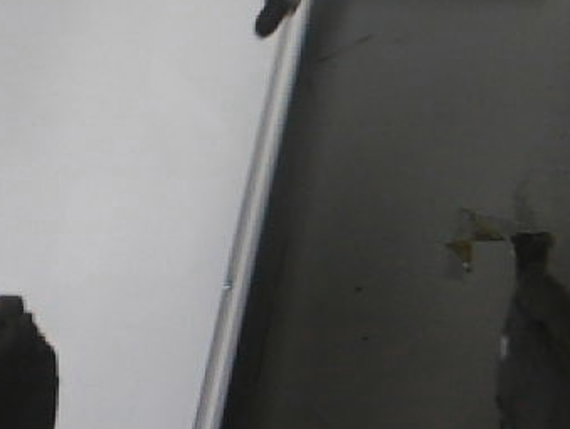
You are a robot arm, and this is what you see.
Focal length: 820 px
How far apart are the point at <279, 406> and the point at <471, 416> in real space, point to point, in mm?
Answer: 256 millimeters
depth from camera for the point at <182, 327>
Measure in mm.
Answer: 448 millimeters
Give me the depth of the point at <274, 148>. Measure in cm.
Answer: 49.5 centimeters
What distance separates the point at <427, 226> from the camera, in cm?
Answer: 116.2 centimeters
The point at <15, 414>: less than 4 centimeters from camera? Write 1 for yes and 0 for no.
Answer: 0
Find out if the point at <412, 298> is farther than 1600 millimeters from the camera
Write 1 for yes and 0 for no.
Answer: 0
